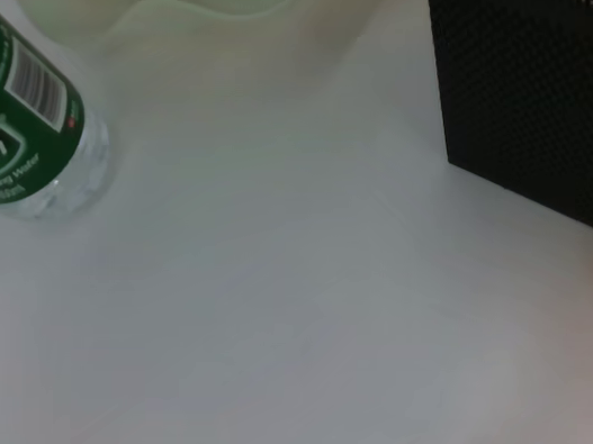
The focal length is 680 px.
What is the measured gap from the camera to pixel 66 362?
0.854 feet

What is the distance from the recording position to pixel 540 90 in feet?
0.575

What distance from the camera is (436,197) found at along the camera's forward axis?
248 mm

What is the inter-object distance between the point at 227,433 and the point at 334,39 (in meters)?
0.160

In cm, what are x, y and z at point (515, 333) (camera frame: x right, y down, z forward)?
(7.2, 3.7, 22.5)

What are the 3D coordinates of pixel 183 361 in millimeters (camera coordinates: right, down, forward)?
(-41, 51, 249)

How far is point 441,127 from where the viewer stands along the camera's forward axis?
257 mm

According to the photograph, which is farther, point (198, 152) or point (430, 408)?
point (198, 152)

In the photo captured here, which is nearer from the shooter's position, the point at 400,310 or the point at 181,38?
the point at 400,310

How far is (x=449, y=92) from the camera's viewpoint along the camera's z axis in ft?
0.665

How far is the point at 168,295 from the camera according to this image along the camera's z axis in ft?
0.853

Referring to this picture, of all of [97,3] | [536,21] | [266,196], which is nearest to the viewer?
[536,21]

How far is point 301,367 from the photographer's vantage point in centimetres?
23.8

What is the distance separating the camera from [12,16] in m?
0.326

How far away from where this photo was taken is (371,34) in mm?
279

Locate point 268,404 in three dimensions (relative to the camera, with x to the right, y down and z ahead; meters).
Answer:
(-0.010, 0.064, 0.236)

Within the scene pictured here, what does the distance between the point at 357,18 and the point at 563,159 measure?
0.118m

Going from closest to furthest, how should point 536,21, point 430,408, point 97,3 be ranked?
point 536,21 → point 430,408 → point 97,3

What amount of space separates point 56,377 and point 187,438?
0.193 ft

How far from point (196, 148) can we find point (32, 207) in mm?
67

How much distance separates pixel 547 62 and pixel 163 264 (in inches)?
6.29

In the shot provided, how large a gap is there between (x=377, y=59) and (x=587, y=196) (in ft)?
0.335

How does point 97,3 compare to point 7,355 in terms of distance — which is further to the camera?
point 97,3
